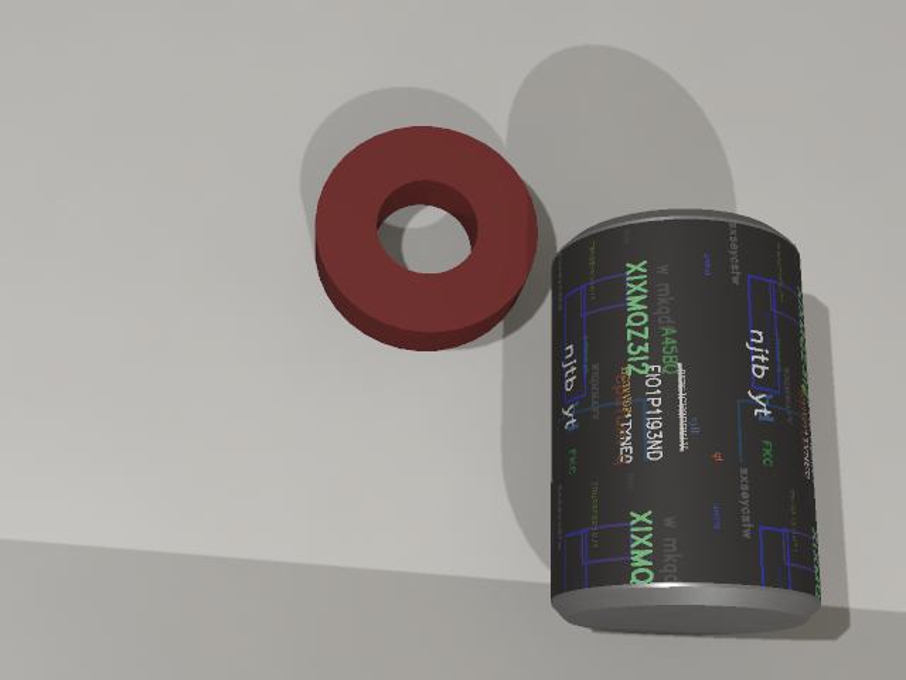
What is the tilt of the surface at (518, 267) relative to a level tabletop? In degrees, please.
0
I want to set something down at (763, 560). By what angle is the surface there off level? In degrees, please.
19
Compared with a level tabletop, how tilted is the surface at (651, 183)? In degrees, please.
0
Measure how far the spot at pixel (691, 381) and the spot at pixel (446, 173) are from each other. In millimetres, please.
117
